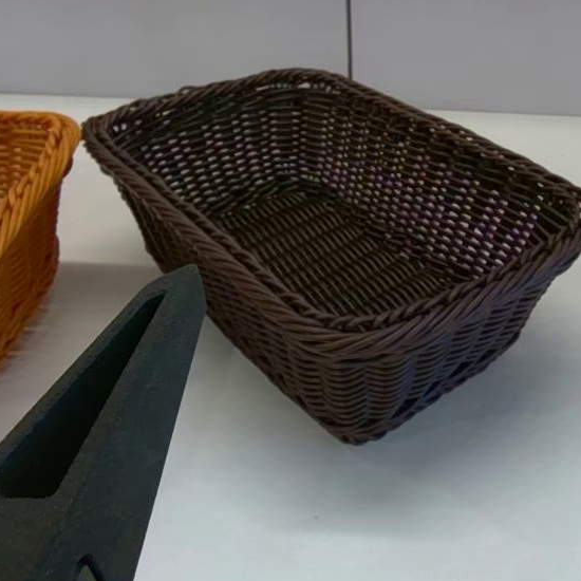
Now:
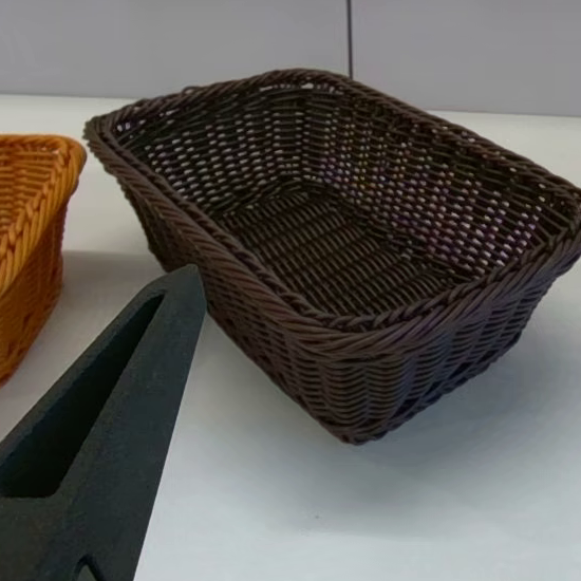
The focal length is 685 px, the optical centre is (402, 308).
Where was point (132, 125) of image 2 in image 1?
[128, 125]
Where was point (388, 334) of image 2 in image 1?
[388, 334]
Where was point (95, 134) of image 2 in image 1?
[92, 135]
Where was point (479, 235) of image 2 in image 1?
[477, 234]
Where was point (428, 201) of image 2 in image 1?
[426, 200]
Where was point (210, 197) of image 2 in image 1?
[207, 197]
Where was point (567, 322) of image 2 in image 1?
[566, 321]
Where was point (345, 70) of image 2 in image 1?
[344, 70]
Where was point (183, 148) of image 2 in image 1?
[179, 148]
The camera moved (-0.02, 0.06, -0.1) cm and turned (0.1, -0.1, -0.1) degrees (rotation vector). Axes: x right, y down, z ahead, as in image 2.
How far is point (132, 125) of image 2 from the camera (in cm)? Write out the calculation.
Same point in image 1: (128, 125)
Lens distortion: small
Without the rotation = (128, 125) rotated by (-0.1, 0.1, 0.1) degrees = (130, 126)
Parallax in x = 130 - 132 = -2 px, too small to triangulate
Depth ≈ 48.0 cm
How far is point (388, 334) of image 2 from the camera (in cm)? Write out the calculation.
Same point in image 1: (388, 334)
Lens distortion: small
Without the rotation = (388, 334) rotated by (-0.1, 0.1, 0.1) degrees = (389, 335)
Parallax in x = 389 - 388 = 1 px, too small to triangulate
Depth ≈ 30.8 cm
